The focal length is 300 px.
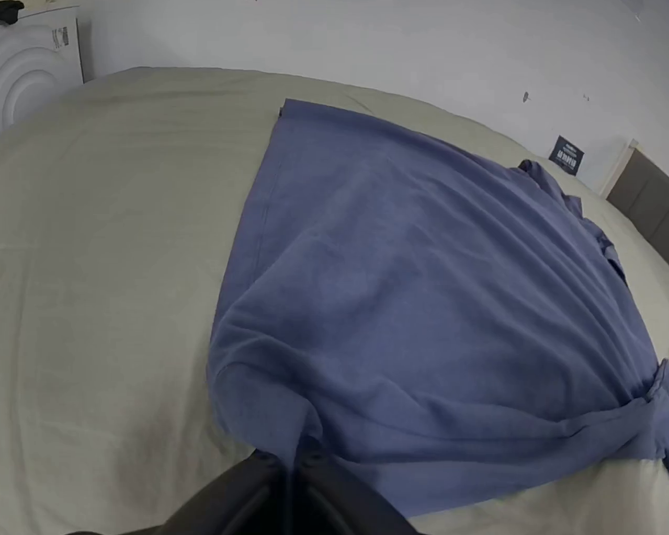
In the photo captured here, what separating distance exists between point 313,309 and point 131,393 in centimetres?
10.2

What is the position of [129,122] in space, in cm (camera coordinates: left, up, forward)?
(28.0, 22.5, 32.9)

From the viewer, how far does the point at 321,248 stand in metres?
0.191

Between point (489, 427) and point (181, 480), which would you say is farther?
point (489, 427)

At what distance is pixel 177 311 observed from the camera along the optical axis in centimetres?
14.4

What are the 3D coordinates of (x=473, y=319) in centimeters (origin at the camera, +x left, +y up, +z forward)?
(-9.3, -3.2, 18.3)

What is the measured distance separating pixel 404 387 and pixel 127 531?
14.5 centimetres

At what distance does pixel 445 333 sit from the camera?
17.1 centimetres

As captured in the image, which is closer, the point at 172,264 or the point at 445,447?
the point at 445,447

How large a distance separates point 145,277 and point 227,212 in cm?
8.1

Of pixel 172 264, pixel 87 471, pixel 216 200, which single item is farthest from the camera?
pixel 216 200

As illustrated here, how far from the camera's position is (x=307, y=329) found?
0.147 meters

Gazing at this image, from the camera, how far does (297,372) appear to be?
127 mm

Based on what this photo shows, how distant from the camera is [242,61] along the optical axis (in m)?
0.826

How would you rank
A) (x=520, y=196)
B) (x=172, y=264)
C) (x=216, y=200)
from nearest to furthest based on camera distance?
(x=172, y=264)
(x=216, y=200)
(x=520, y=196)

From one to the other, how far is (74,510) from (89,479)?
0.059 feet

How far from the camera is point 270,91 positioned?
521 mm

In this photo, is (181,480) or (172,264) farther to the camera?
(172,264)

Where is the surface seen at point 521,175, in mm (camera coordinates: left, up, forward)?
(-307, 159, 421)

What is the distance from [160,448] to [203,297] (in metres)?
0.085

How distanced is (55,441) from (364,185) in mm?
287

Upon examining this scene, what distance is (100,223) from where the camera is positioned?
179 millimetres

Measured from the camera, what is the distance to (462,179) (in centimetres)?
33.4
